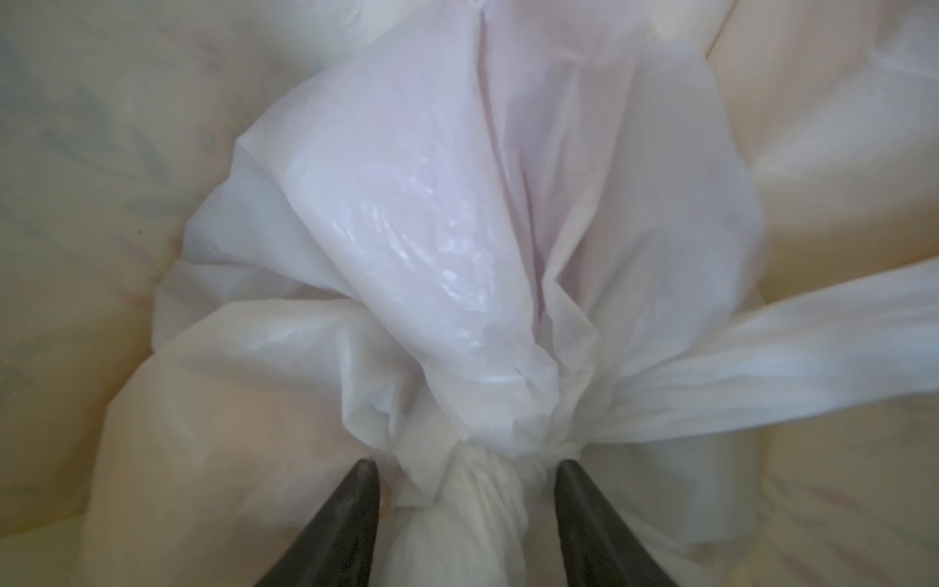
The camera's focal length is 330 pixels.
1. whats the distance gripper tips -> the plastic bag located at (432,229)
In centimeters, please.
6.9
